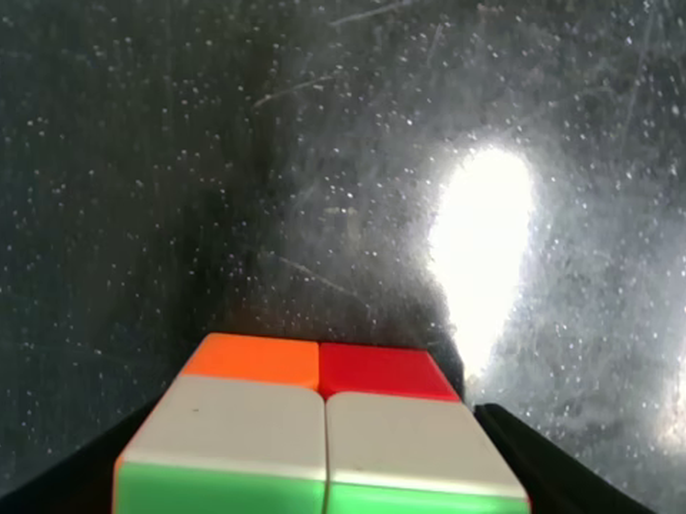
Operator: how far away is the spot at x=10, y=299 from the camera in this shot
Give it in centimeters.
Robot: roughly 10.5 cm
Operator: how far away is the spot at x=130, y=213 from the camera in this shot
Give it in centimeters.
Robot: roughly 10.5 cm
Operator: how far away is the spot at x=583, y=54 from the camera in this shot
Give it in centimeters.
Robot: roughly 10.6 cm
